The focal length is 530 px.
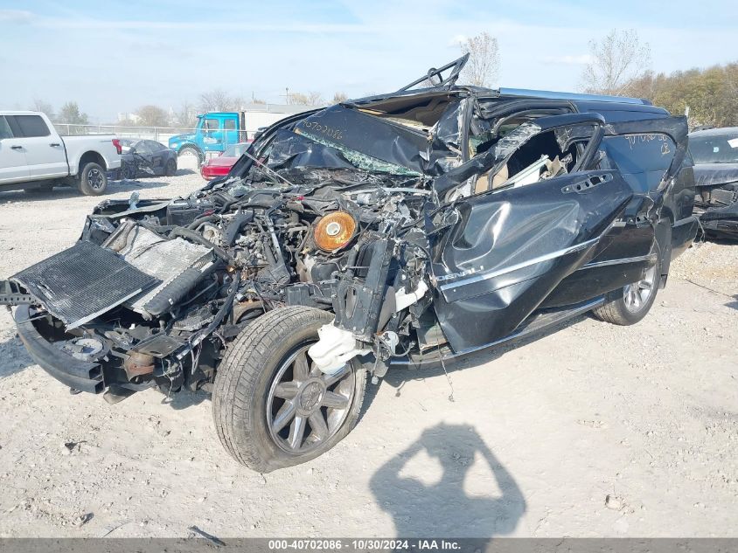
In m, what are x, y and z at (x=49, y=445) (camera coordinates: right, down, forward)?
(-1.86, 0.99, 3.09)

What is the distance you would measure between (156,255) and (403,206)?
1594 millimetres

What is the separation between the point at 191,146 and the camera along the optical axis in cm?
2382

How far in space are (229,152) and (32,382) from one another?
37.5 feet

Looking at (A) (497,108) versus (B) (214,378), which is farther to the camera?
(A) (497,108)

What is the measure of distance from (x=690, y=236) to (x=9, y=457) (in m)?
6.18

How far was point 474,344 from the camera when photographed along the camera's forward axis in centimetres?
315

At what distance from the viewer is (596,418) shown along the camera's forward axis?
3443mm

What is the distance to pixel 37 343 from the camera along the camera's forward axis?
2878 mm

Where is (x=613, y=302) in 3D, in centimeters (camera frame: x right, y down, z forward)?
(214, 23, 465)

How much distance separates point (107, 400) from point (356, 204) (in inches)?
77.1

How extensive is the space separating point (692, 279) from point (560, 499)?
476 cm

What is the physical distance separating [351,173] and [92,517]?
2928mm

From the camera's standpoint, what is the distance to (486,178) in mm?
3624

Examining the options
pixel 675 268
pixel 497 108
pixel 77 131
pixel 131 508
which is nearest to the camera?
pixel 131 508

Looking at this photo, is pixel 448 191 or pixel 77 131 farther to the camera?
pixel 77 131

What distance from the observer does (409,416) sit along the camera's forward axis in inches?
135

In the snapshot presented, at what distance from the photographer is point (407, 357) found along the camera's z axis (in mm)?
3262

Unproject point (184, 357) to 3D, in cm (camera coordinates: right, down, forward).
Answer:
(-93, 41, 268)

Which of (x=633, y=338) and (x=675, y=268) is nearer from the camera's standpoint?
(x=633, y=338)

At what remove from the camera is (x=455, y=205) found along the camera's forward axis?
3264 mm

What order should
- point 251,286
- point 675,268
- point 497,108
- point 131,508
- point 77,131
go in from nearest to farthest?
point 131,508, point 251,286, point 497,108, point 675,268, point 77,131

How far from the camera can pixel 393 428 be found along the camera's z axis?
330cm
